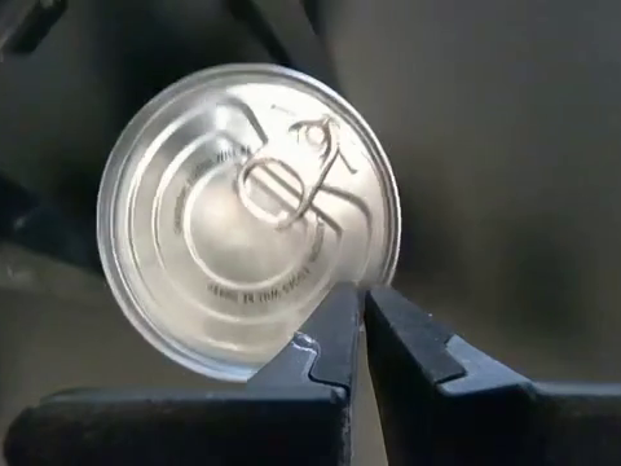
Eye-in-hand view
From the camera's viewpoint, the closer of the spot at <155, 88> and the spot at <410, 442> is the spot at <410, 442>.
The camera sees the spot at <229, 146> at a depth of 10.8cm.
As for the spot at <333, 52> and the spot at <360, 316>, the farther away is the spot at <333, 52>.
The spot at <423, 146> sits 13.4cm from the camera.
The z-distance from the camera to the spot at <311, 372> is 6.1cm.
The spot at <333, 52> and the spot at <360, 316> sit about 9.1cm from each other.
